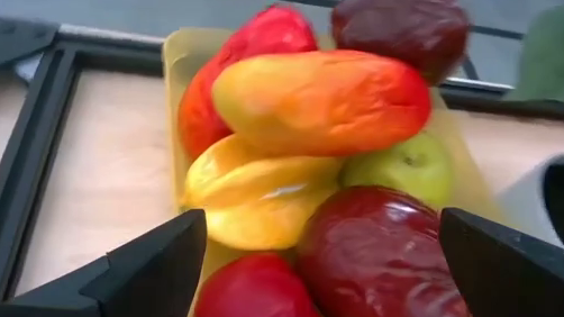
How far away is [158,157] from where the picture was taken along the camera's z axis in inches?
10.17

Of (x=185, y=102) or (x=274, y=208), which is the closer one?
(x=274, y=208)

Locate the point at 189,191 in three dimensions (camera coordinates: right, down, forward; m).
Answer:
(-0.047, 0.017, 0.189)

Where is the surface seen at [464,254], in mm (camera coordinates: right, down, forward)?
(47, 25, 92)

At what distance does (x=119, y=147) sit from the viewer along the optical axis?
256 millimetres

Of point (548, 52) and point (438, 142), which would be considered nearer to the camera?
point (548, 52)

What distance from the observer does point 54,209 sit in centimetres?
22.4

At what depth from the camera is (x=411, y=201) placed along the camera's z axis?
7.14 inches

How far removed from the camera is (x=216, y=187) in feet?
0.612

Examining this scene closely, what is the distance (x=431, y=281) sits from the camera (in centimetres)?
15.1

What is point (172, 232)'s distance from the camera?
8.7cm

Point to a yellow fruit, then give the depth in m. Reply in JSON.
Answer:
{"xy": [260, 197], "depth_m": 0.197}

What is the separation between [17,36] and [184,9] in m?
1.503

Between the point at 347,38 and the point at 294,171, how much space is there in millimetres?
88

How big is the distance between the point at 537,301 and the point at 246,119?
0.136m

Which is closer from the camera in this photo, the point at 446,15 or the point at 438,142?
the point at 446,15

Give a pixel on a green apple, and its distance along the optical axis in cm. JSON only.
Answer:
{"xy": [411, 165], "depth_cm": 22.0}

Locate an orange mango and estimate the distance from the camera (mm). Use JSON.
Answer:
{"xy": [320, 100], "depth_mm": 176}

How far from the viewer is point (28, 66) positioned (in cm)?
25.5

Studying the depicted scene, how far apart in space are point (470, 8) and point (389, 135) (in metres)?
2.467
